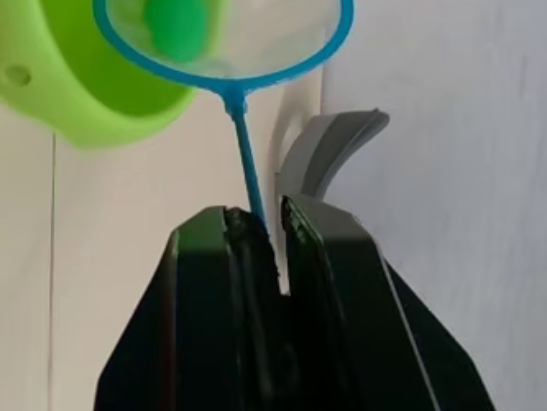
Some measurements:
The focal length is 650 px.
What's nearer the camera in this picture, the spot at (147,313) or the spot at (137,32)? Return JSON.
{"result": "spot at (147,313)"}

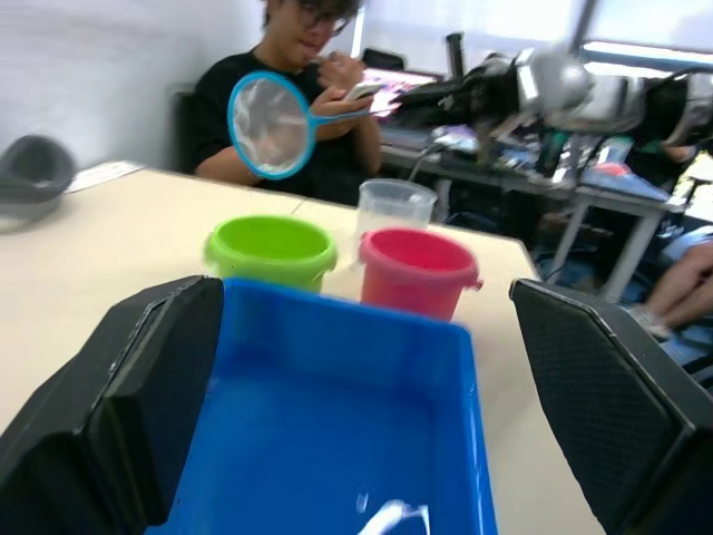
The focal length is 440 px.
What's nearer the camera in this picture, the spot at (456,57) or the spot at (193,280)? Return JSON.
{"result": "spot at (193,280)"}

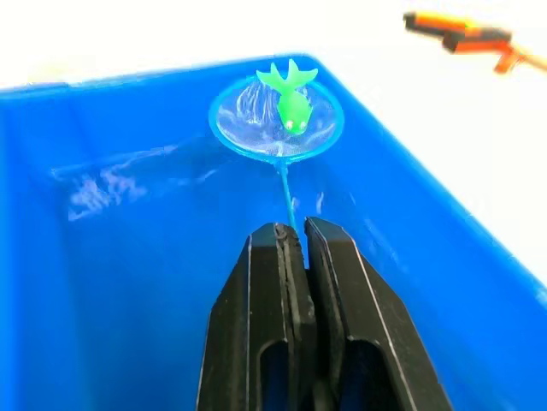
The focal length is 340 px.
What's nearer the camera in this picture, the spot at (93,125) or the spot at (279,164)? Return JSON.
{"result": "spot at (279,164)"}

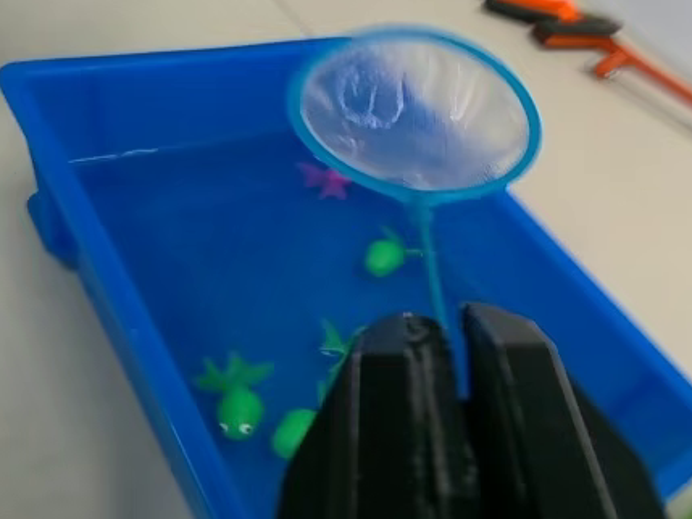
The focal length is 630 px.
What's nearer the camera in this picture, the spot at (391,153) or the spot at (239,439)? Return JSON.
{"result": "spot at (391,153)"}

